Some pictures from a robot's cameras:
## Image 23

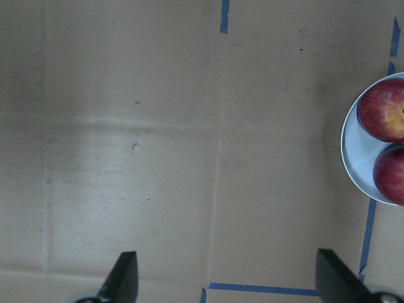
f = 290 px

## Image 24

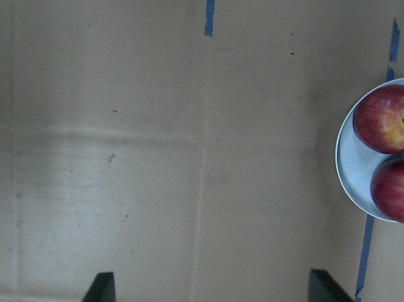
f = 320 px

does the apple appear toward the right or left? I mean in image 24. right
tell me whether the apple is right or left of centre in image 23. right
